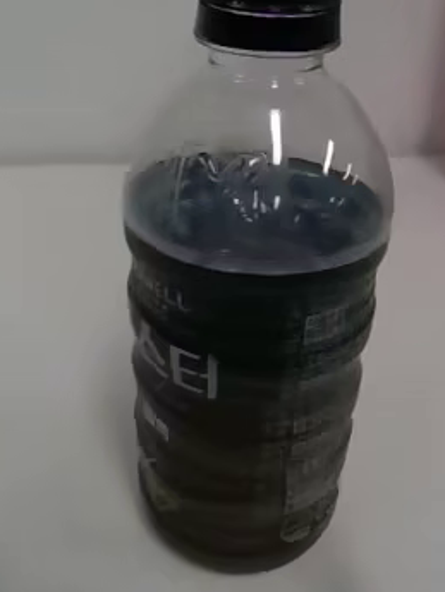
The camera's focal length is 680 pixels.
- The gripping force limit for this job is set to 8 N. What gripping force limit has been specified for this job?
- 8 N
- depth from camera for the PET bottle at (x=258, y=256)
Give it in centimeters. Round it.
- approx. 15 cm
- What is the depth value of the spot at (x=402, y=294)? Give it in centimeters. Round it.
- approx. 36 cm
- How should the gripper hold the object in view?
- Gently around its body, kept upright
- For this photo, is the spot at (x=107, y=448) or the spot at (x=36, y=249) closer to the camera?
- the spot at (x=107, y=448)
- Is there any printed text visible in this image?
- Yes, there is.
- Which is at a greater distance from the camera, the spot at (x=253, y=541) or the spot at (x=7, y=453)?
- the spot at (x=7, y=453)
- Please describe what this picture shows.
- A clear bottle with a black cap, dark liquid inside and a dark label with pale lettering stands on a light surface.
